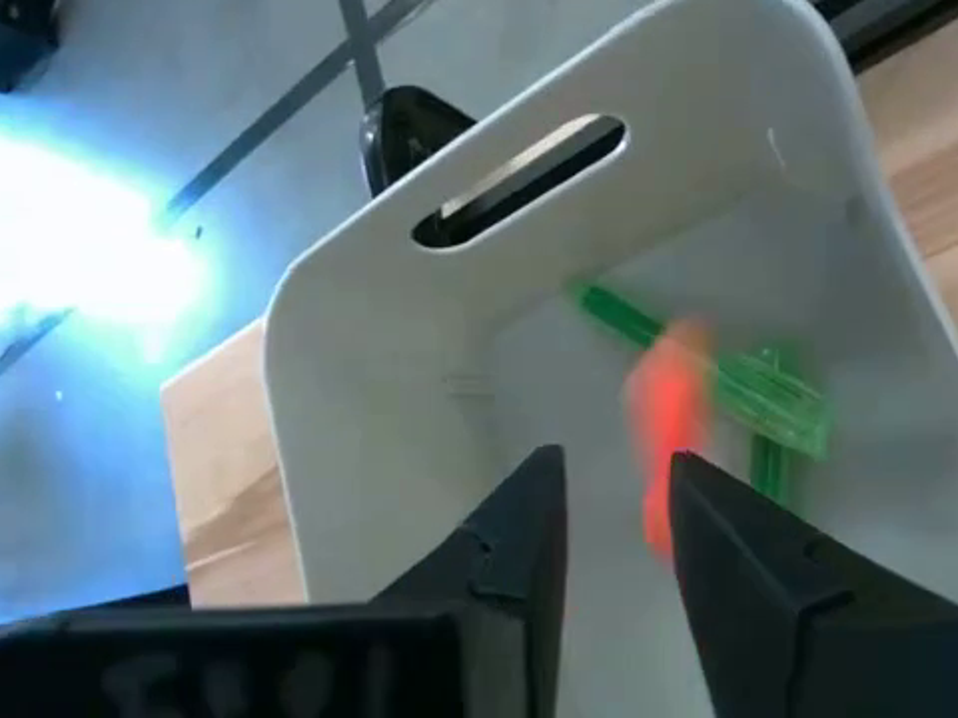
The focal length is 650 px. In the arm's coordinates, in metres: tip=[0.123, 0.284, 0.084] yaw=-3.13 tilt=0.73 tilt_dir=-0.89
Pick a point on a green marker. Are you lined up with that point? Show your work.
Green marker: pixel (759, 391)
Where the gripper would land, going straight down: (735, 483)
Gap right in the image ~ 0.008 m
Gap up in the image ~ 0.024 m
Image right, in the arm's axes = (cos(yaw), sin(yaw)) = (cos(-3.13), sin(-3.13)) = (-1.000, -0.012)
Image up, in the arm's axes = (-sin(yaw), cos(yaw)) = (0.012, -1.000)
Move = gap right * image right + gap up * image up = 0.008 * (-1.000, -0.012) + 0.024 * (0.012, -1.000) = (-0.008, -0.024) m
New position = tip + move = (0.123, 0.284) + (-0.008, -0.024) = (0.115, 0.260) m
Distance to move = sqrt((-0.008)**2 + (-0.024)**2) = 0.025 m
Lined up (within 0.02 m)? 0.025 >= 0.02, so no
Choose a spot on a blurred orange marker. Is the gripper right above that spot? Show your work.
Blurred orange marker: pixel (669, 417)
Where the gripper would land, going straight down: (735, 483)
Gap right in the image ~ -0.018 m
Gap up in the image ~ 0.018 m
Image right, in the arm's axes = (cos(yaw), sin(yaw)) = (cos(-3.13), sin(-3.13)) = (-1.000, -0.012)
Image up, in the arm's axes = (-sin(yaw), cos(yaw)) = (0.012, -1.000)
Move = gap right * image right + gap up * image up = -0.018 * (-1.000, -0.012) + 0.018 * (0.012, -1.000) = (0.018, -0.018) m
New position = tip + move = (0.123, 0.284) + (0.018, -0.018) = (0.141, 0.266) m
Distance to move = sqrt(0.018**2 + (-0.018)**2) = 0.025 m
Lined up (within 0.02 m)? 0.025 >= 0.02, so no
